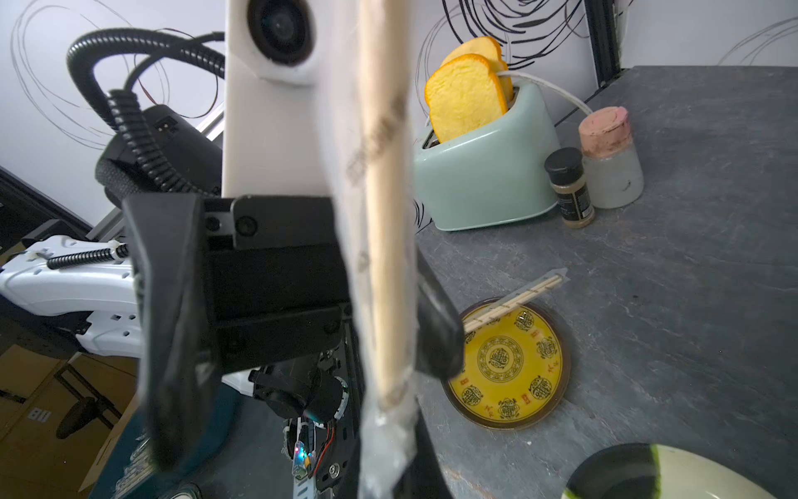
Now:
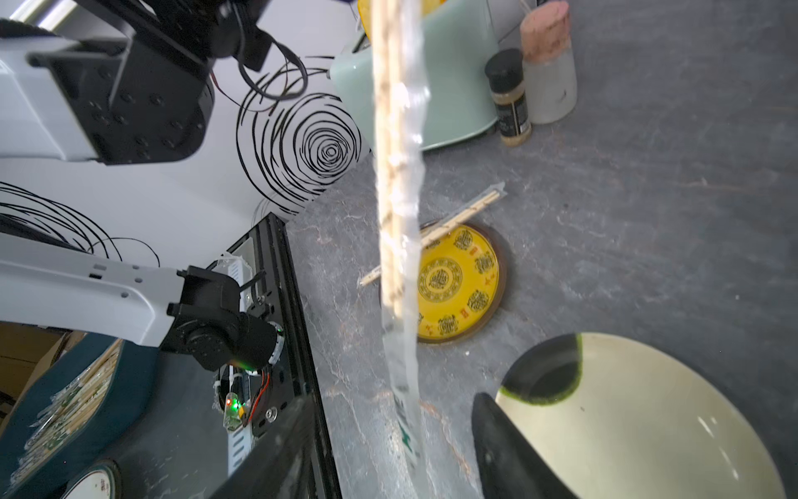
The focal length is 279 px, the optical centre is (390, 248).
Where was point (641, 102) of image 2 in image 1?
[718, 194]
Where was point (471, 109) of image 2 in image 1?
[531, 196]
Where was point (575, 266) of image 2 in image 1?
[649, 365]
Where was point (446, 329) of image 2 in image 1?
[507, 413]
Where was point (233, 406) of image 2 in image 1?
[300, 454]
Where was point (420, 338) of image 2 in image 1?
[480, 419]
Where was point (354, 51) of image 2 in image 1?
[423, 147]
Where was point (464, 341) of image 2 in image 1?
[526, 429]
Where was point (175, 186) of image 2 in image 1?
hidden
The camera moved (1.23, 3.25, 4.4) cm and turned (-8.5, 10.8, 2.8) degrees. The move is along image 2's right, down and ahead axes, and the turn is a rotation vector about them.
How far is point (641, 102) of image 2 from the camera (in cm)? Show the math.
Same point in image 1: (718, 194)
Lens distortion: small, but non-square pixels can throw off triangulation
Depth ≈ 32.4 cm
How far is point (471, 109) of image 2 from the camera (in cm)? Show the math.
Same point in image 1: (531, 196)
Lens distortion: small, but non-square pixels can throw off triangulation
Depth ≈ 37.3 cm
